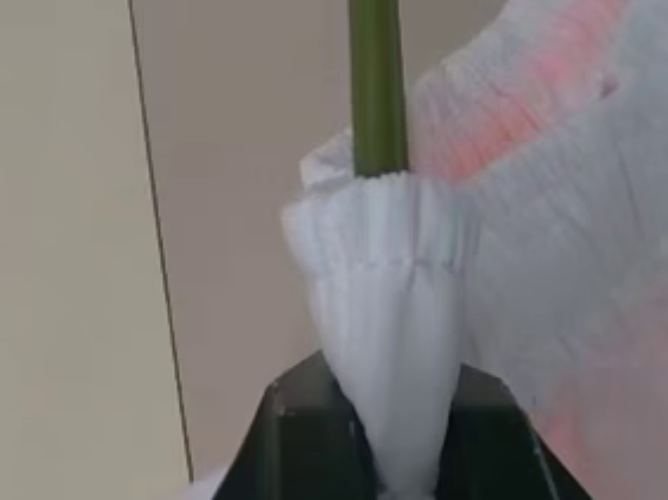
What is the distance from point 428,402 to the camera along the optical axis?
73mm

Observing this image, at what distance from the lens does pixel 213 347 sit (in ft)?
0.905

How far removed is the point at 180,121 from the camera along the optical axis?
1.005ft

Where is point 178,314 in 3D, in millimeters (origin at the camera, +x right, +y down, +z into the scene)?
(-48, 20, 285)

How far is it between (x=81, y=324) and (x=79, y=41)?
10.6 centimetres

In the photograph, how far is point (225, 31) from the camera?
30.8 centimetres

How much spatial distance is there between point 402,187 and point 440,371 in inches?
0.59

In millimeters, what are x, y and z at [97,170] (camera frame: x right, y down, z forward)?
(-80, -27, 316)

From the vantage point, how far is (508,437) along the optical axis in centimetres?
7.0

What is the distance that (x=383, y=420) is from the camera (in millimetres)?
72

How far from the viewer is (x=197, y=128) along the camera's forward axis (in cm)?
30.2

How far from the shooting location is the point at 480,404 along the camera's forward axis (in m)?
0.074

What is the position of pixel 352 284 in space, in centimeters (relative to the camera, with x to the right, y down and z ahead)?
(0.1, 0.3, 7.4)

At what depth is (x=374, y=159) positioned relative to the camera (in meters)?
0.084
